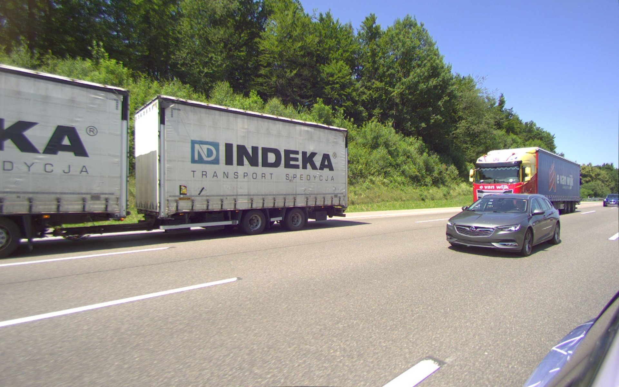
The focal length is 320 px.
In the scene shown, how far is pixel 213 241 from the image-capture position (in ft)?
30.2

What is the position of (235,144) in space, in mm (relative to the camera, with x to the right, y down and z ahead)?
(-2261, -1388, 10301)

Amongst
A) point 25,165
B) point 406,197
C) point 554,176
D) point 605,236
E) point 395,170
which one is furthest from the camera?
point 395,170

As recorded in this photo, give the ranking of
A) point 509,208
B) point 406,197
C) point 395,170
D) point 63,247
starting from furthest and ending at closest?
point 395,170
point 406,197
point 509,208
point 63,247

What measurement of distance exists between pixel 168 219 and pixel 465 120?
190ft

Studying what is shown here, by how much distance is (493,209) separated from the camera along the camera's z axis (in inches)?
388

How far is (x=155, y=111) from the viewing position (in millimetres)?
10535

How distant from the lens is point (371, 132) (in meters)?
39.0

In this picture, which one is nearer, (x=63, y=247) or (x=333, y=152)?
(x=63, y=247)

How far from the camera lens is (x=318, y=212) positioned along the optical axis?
43.7 feet

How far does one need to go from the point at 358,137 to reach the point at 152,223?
3054 cm

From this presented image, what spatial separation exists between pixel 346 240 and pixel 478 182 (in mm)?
12339

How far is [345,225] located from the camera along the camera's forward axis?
13.5m

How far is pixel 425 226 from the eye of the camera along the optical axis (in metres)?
13.6

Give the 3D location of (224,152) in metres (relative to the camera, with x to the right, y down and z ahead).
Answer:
(-2.54, -1.13, 10.03)

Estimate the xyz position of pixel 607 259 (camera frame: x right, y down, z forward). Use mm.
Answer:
(6725, 1496, 7132)

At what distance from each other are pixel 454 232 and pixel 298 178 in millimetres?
5685

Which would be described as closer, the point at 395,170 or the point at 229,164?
the point at 229,164

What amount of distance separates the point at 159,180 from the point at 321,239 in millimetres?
5361

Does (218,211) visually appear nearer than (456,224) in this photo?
No

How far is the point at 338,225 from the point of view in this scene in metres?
13.5

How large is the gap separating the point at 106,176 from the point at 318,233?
6416 millimetres

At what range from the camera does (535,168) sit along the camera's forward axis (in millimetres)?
17793
